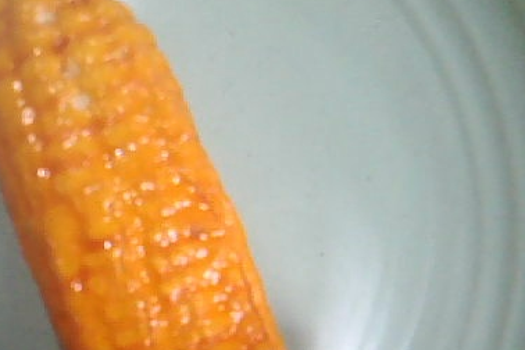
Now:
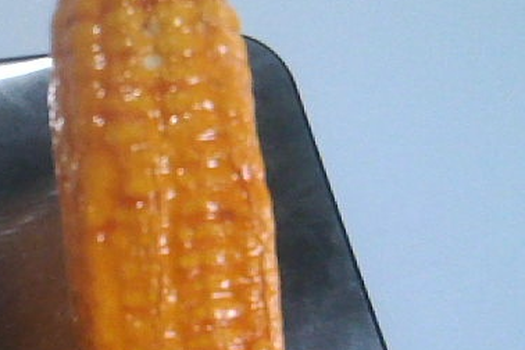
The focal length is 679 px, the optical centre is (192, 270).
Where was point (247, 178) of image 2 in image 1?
moved
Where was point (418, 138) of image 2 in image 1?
out of view
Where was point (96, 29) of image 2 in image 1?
moved
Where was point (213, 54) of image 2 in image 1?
moved
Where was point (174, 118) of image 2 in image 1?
moved
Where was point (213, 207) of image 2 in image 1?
moved
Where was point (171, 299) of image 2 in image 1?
moved
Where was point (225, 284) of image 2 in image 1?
moved
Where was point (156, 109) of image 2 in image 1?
moved
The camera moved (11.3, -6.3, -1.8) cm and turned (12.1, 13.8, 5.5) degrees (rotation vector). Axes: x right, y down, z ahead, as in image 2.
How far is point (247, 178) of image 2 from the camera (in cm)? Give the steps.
Same point in image 1: it moved, so can't triangulate
Depth ≈ 10.3 cm
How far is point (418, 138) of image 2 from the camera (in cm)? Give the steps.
Same point in image 1: out of view, so can't triangulate
Depth ≈ 29.8 cm
